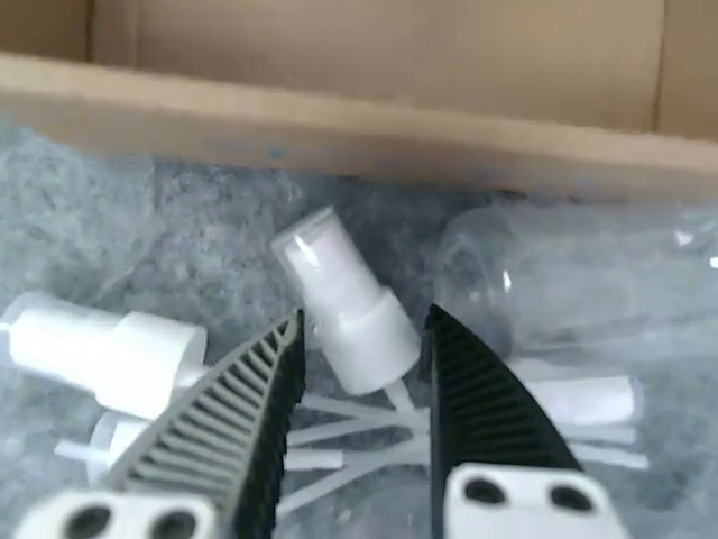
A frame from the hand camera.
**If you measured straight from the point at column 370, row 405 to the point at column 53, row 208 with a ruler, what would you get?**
Roughly 3.7 inches.

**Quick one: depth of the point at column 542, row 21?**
Roughly 5.2 inches.

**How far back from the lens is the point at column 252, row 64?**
Roughly 5.0 inches.

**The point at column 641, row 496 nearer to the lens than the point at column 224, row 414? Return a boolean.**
False

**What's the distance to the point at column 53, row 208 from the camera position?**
Roughly 4.8 inches.

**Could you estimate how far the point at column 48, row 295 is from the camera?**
Roughly 4.9 inches.

